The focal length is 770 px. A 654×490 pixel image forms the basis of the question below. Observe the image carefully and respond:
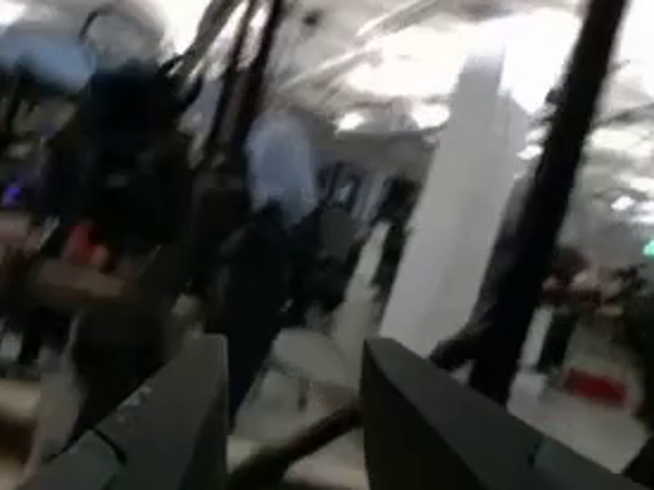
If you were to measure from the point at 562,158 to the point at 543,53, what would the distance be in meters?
4.29

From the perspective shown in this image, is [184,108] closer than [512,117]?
Yes

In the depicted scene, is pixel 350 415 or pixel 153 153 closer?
pixel 153 153

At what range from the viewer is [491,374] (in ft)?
2.53

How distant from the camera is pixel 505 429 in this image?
78mm

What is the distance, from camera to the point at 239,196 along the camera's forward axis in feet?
1.80

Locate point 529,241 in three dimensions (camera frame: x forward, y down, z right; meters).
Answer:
(0.742, -0.004, 0.185)

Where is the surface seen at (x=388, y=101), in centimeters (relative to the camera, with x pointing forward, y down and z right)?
(548.4, -100.9, 41.4)

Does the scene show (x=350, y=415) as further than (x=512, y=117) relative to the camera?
No

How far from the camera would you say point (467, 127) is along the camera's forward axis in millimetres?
4815

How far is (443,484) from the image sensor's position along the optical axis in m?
0.07

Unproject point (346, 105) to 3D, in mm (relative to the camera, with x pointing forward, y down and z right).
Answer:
(5478, -980, 117)

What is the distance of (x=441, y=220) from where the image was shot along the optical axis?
15.846 feet

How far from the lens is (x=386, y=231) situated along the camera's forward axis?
5.51 meters

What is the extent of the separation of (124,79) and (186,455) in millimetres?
466

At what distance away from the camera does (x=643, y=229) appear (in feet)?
17.73

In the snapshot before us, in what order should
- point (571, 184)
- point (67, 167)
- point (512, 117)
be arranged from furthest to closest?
1. point (512, 117)
2. point (571, 184)
3. point (67, 167)

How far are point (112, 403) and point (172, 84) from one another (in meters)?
0.35

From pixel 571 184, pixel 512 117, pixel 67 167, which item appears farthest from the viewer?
pixel 512 117

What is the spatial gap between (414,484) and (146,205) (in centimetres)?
45.8

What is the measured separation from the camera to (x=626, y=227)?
5410 millimetres

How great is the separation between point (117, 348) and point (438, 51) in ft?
16.54

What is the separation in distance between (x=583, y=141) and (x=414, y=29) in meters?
4.90
